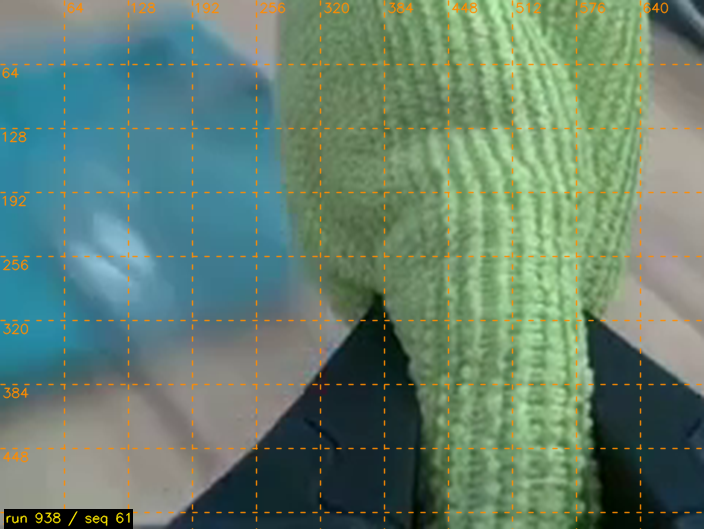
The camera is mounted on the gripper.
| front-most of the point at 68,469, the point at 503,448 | the point at 503,448 |
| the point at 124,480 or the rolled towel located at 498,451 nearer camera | the rolled towel located at 498,451 |
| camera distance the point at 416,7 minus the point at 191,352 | -18 centimeters |
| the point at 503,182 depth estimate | 9 centimeters |
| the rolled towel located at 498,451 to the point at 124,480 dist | 20 centimeters |
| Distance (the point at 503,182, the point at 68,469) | 20 centimeters |
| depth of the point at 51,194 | 32 centimeters |
